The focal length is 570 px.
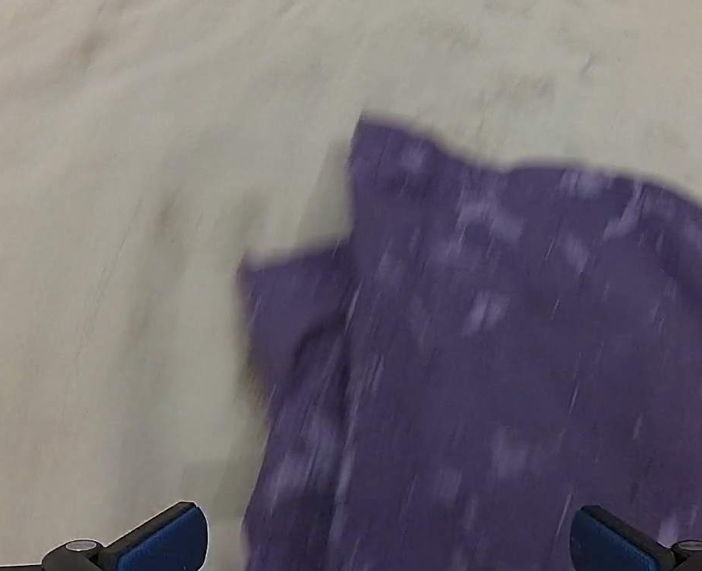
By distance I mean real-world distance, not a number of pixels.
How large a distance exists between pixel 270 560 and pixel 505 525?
0.245 ft

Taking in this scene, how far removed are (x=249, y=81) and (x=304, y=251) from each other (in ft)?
0.39

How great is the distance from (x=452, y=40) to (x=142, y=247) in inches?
10.95

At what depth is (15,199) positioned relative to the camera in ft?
0.69

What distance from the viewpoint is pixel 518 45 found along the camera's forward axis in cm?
40.6

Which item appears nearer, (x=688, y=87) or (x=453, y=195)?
(x=453, y=195)

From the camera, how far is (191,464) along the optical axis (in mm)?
169

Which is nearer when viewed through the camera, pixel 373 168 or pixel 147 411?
pixel 147 411

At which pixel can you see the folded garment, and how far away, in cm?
(588,389), 20.3 cm

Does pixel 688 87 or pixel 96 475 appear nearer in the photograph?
pixel 96 475

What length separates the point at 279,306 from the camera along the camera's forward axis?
20.9 centimetres

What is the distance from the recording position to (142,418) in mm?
174

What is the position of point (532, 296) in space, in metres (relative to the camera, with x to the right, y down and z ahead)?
(0.073, 0.003, 0.223)

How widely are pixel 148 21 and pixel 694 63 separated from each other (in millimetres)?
520

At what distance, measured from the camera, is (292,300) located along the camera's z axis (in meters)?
0.21

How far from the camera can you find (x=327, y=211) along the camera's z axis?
0.25 metres

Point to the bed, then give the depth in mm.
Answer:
(12, 173), 219 mm

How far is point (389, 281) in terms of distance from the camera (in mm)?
213

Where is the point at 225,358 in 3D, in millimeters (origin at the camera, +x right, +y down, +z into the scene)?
(-44, 24, 193)
